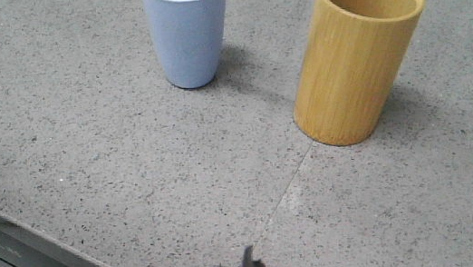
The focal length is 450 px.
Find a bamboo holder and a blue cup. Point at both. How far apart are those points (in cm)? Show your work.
Bamboo holder: pixel (355, 78), depth: about 35.4 cm
Blue cup: pixel (186, 24), depth: about 38.8 cm
Difference across the image: about 14.8 cm
Depth difference = 38.8 - 35.4 = 3.4 cm
Distance = sqrt(difference across the image^2 + depth difference^2) = sqrt(14.8^2 + 3.4^2) = 15.2 cm
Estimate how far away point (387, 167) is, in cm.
40.1
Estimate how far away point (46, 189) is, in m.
0.38
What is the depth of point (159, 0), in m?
0.37
